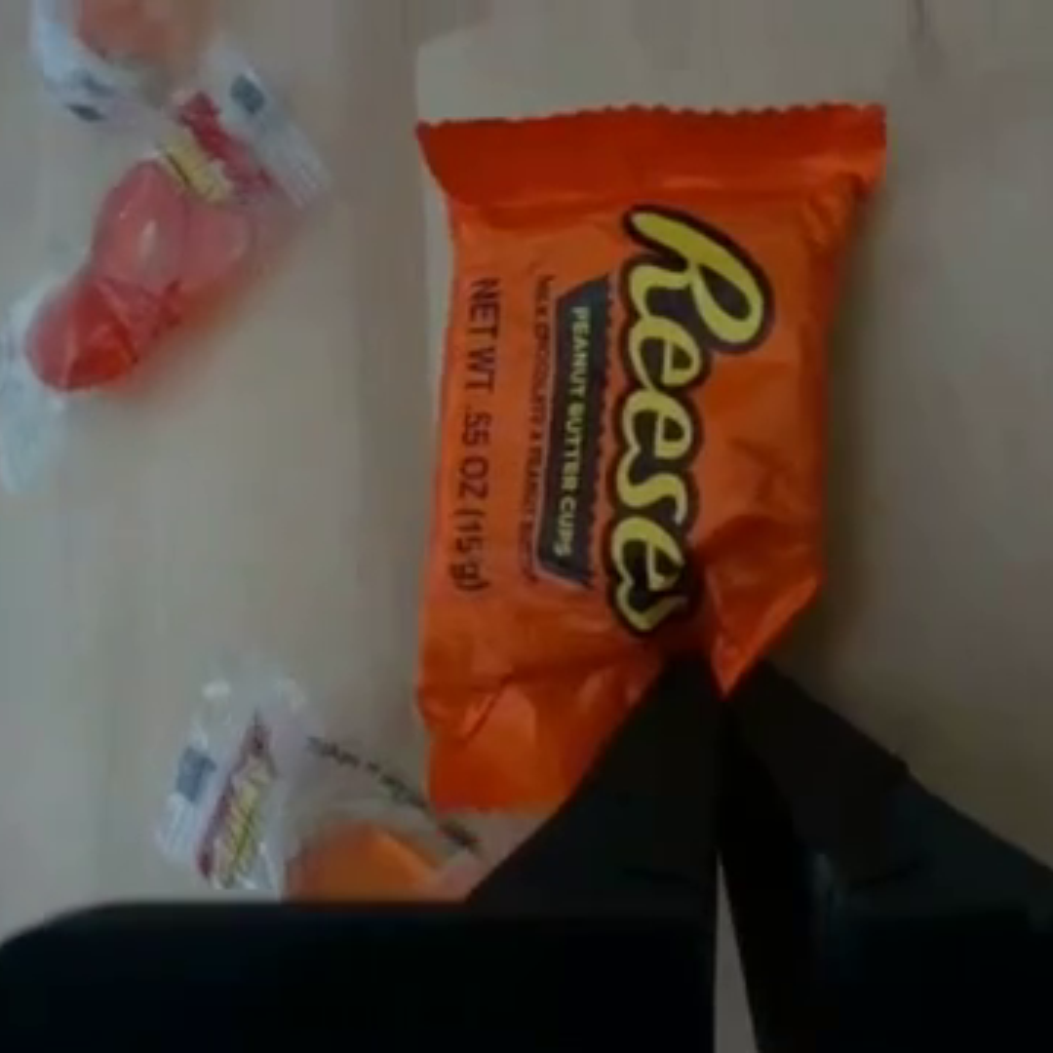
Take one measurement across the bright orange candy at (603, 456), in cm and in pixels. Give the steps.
Actual size ~ 4.2 cm
Edge pixels: (440, 456), (823, 456)
Apparent size = 823 - 440 = 383 px
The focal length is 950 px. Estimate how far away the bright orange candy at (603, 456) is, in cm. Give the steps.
Depth = focal length * actual size / apparent size = 950 * 4.2 / 383 = 10.4 cm
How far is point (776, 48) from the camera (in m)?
0.12
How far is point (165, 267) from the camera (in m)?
0.16
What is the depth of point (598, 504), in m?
0.10
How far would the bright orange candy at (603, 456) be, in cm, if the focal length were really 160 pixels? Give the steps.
Depth = focal length * actual size / apparent size = 160 * 4.2 / 383 = 1.8 cm
